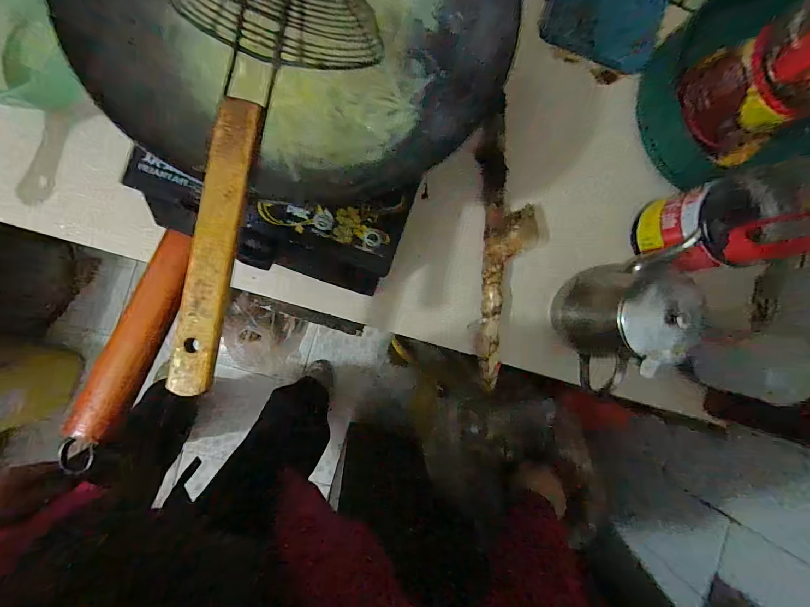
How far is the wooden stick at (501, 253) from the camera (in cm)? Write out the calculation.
Edge pixels: (493, 110), (495, 386)
True span ≈ 38.2 cm
Span in the image = √((495 − 493)² + (386 − 110)²) = 276 px
Focal length ≈ 370 px
Distance from the camera = focal length × true span ÷ span in the image = 370 × 38.2 ÷ 276 = 51.2 cm
